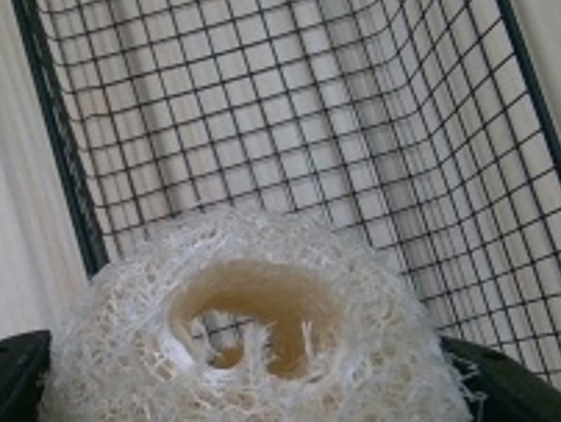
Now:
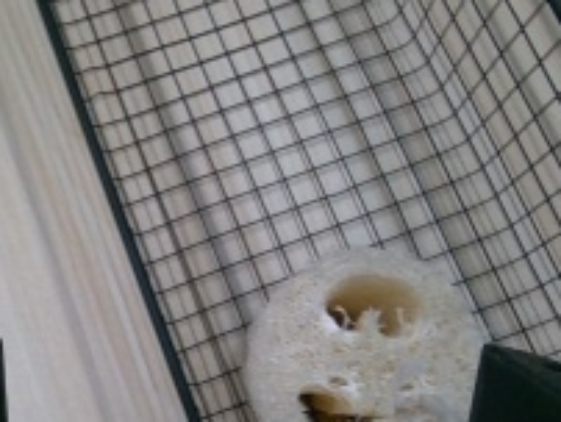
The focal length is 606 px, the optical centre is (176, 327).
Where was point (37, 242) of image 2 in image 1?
[24, 263]
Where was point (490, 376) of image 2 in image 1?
on the gripper
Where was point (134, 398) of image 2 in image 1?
hidden
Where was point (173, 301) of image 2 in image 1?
hidden
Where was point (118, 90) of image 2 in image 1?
[112, 113]
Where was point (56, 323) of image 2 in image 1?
hidden
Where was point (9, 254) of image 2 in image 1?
out of view
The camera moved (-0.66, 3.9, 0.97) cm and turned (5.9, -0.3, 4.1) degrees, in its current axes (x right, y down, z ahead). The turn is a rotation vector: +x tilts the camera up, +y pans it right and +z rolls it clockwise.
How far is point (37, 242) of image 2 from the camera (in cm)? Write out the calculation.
In image 1: (24, 263)
Lens distortion: small
Without the rotation = (24, 263) rotated by (-5.9, 0.3, -4.1) degrees = (26, 336)
Shift in y = 336 - 242 = 94 px
Pixels from centre = 336 - 327 = 9 px
Depth = (focal length * move down - pixels from centre * move ahead) / shift = (606 * 3.9 - 9 * 0.97) / 94 = (2363.4 - 8.73) / 94 = 2354.67 / 94 = 25.0 cm
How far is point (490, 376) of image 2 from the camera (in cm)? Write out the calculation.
In image 1: it moves with the camera, so can't triangulate
Estimated depth ≈ 9.1 cm
